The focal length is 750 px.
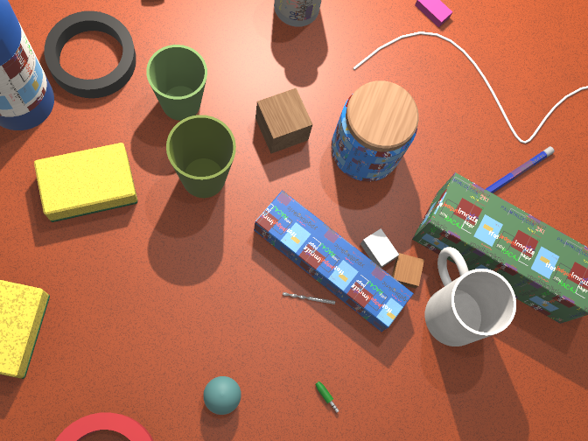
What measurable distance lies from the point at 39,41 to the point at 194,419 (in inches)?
18.89

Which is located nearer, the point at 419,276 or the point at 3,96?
the point at 3,96

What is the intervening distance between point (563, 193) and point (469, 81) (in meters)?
0.184

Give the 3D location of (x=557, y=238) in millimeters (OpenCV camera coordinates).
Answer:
(291, 20, 821)

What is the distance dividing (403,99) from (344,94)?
0.131 meters

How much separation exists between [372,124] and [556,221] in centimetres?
28.0

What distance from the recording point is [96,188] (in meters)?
0.834

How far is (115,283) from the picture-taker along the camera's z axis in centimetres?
84.3

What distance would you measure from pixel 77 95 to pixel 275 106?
0.235 m

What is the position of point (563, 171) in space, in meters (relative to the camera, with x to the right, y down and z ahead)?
(0.337, -0.061, 0.928)

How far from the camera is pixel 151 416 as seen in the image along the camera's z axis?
80.9 cm

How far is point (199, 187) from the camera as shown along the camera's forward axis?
0.821 meters

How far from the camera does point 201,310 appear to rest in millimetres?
844

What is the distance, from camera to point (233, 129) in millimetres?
904

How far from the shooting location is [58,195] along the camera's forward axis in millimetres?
828

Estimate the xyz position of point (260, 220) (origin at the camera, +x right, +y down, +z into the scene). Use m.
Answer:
(-0.037, 0.000, 0.836)

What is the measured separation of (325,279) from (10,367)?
0.336 m

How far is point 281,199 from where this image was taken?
2.772 ft

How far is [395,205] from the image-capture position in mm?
897
